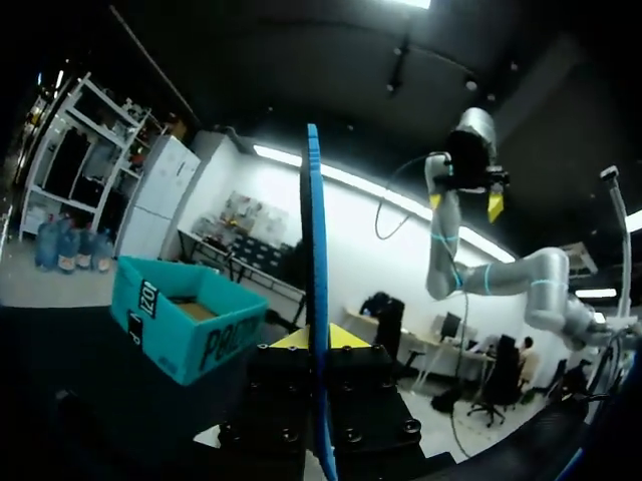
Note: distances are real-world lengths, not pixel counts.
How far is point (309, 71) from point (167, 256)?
3.519 m

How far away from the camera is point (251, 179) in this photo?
360.9 cm

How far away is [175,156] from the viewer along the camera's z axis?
230.5 centimetres

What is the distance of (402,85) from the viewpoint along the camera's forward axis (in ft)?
5.939

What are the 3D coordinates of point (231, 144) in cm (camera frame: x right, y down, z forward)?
(-167.7, -187.5, 335.3)

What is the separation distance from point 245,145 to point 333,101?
195.4 cm

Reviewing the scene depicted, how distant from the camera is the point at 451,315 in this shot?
8.670 feet

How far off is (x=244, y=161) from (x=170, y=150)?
1.687 m

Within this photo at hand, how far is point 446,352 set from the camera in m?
2.907

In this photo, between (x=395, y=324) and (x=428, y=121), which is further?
(x=428, y=121)

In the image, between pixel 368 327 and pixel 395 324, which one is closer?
pixel 395 324

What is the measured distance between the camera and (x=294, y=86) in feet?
7.963

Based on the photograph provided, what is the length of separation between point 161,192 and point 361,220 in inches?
124.27

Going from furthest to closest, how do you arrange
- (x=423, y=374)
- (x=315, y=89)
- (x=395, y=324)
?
(x=423, y=374) > (x=315, y=89) > (x=395, y=324)

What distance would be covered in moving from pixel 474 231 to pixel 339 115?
2751 mm

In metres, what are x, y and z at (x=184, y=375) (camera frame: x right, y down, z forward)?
(-0.252, 0.237, 0.273)

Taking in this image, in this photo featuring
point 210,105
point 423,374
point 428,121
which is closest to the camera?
point 428,121

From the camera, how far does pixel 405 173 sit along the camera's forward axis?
3062mm

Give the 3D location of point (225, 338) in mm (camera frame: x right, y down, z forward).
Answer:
(-216, 207, 408)

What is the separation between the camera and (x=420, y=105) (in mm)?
1994

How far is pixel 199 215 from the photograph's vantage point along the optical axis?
3350mm

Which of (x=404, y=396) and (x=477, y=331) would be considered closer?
(x=404, y=396)

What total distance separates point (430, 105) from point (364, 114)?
3.320 feet
